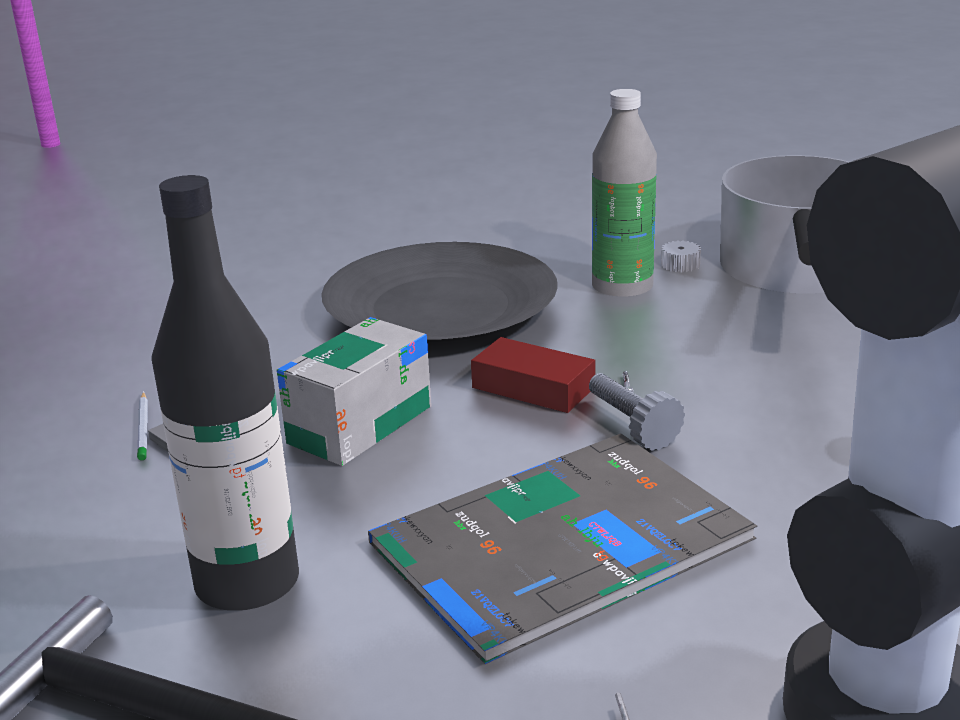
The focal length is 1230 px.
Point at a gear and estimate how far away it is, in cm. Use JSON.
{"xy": [680, 256], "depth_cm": 133.6}
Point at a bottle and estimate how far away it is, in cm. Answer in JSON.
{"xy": [623, 201], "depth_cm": 124.5}
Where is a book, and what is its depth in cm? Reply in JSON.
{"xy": [557, 543], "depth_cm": 89.4}
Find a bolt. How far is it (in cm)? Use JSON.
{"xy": [646, 414], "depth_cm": 99.8}
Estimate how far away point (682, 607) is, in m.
0.843
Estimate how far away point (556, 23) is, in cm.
244.9
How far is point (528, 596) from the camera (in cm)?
84.1
